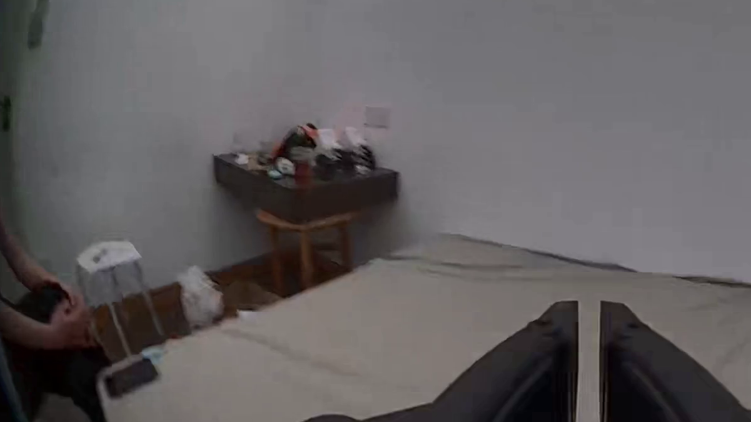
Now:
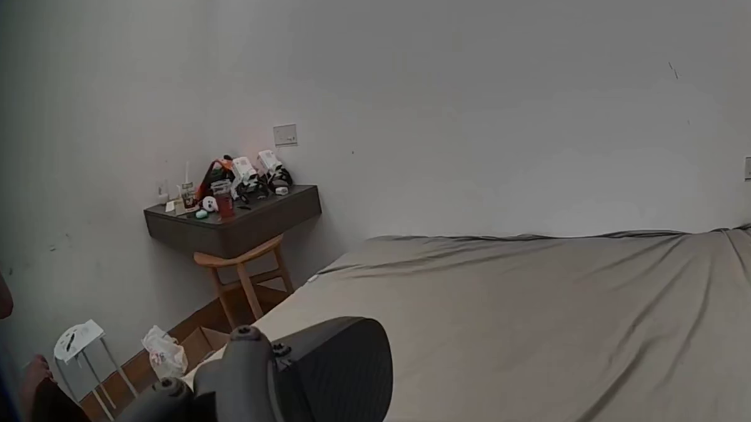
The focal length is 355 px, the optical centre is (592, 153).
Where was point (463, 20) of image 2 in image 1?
[576, 38]
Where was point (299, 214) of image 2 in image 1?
[375, 196]
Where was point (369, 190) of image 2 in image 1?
[452, 187]
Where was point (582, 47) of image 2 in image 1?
[692, 82]
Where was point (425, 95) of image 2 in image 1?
[527, 106]
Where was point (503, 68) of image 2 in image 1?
[610, 92]
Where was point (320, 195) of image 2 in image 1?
[400, 182]
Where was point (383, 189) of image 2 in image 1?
[466, 189]
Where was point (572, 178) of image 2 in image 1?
[661, 213]
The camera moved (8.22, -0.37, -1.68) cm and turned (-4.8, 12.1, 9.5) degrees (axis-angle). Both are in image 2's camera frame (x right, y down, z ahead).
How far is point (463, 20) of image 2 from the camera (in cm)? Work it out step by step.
In image 1: (576, 38)
Lens distortion: too large to triangulate
Depth ≈ 125.5 cm
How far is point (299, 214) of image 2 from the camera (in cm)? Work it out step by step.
In image 1: (375, 196)
Lens distortion: too large to triangulate
Depth ≈ 118.6 cm
